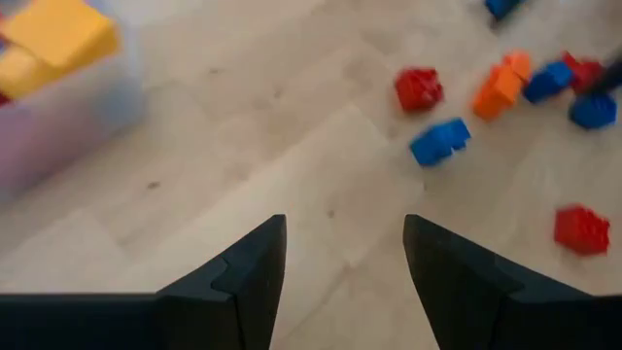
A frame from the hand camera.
[request] If the left half of the photo were blacked out, could you still see the blue block @ (595, 107)?
[reply] yes
[request] I want to add a text label beside the blue block @ (595, 107) on its side facing the gripper. Should it go to the right or left of the blue block @ (595, 107)?
[reply] left
